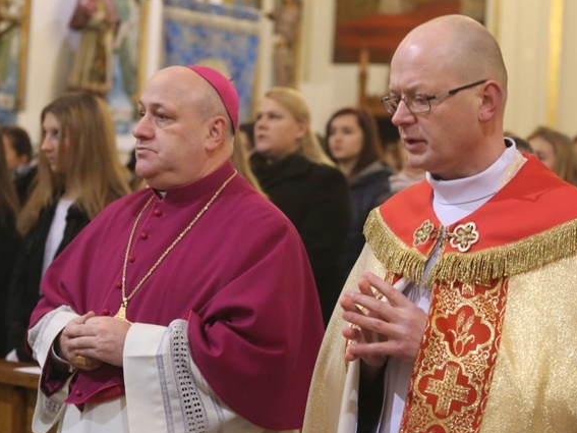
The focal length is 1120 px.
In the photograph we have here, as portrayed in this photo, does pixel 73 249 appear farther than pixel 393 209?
Yes

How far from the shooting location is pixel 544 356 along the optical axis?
8.85 ft

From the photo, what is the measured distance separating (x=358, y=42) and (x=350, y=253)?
12.2m

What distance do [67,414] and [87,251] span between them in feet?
1.94

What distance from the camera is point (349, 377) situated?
2.98 meters

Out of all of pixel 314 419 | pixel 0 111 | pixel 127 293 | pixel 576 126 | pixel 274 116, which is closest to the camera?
pixel 314 419

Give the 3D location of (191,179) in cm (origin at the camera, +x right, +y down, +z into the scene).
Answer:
(-33, -12, 378)

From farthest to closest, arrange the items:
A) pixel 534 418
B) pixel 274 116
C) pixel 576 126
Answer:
pixel 576 126 > pixel 274 116 > pixel 534 418

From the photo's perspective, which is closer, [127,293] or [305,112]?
[127,293]

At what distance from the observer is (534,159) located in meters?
3.00

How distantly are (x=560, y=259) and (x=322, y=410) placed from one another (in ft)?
2.65

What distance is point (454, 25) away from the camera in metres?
2.84

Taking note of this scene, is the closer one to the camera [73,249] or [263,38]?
[73,249]

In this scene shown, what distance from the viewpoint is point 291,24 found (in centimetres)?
1735

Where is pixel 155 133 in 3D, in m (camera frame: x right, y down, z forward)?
(-0.43, -0.27, 3.65)

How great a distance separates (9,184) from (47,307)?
1888 millimetres

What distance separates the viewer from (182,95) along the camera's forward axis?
3.69m

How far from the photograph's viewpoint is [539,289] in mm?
2776

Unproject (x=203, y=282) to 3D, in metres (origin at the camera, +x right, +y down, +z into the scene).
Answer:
(-0.27, 0.21, 3.57)

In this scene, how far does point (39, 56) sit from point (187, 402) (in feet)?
32.5

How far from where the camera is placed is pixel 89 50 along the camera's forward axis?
13129mm

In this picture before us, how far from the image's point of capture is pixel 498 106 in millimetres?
2862

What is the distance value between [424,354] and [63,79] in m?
10.8
